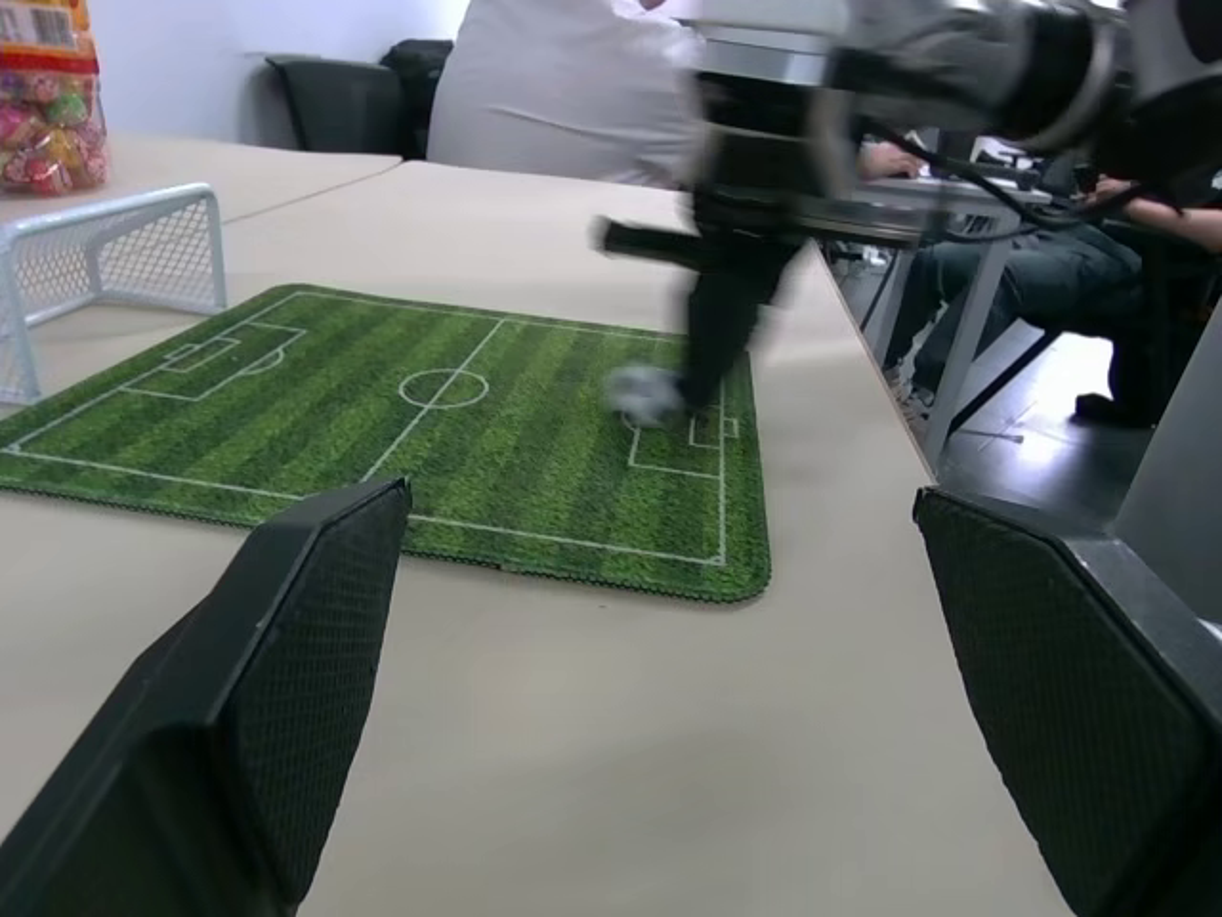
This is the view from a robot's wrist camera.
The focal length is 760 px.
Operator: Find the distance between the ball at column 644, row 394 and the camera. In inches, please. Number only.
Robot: 11.1
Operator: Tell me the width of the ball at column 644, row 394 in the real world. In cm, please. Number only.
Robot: 2.7
